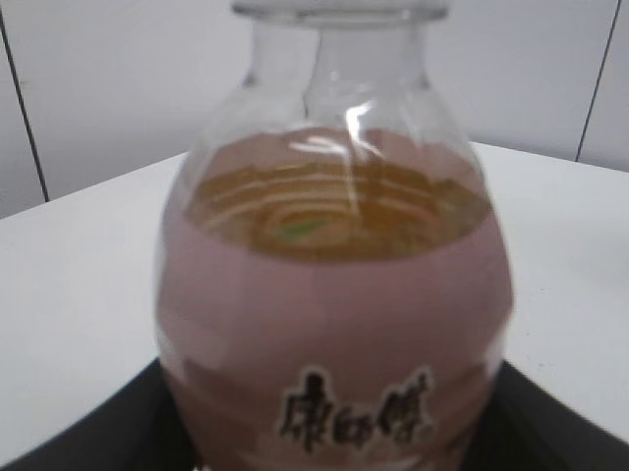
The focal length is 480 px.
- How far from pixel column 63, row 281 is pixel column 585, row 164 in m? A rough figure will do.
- 0.52 m
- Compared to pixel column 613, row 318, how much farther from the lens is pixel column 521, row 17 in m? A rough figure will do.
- 0.21 m
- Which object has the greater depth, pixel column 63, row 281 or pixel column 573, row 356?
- pixel column 63, row 281
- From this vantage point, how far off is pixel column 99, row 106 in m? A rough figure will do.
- 0.49 m
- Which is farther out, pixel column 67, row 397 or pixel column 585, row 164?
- pixel column 585, row 164
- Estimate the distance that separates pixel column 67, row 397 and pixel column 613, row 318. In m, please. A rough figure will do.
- 0.30 m
